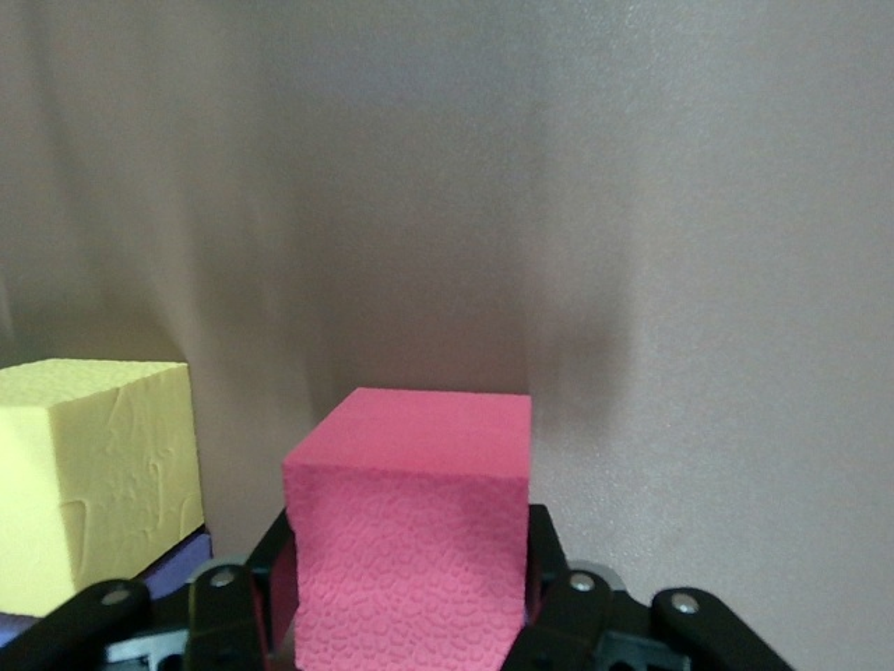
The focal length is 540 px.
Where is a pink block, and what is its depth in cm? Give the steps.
Pixel: (408, 482)
Opposite edges: (294, 529), (525, 529)
Apparent span = 525 − 294 = 231 px
Real span ≈ 5.6 cm
Depth = focal length × real span / apparent span = 540 × 5.6 / 231 = 13.1 cm
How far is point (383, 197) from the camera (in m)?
0.18
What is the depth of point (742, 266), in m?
0.16
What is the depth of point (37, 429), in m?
0.14
